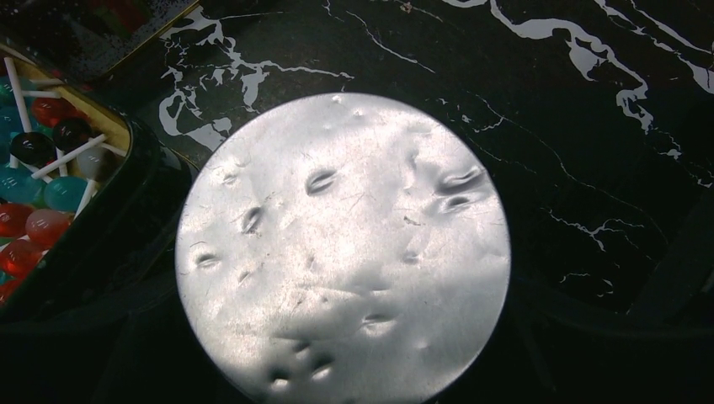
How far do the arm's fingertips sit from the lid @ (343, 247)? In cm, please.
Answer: 7.2
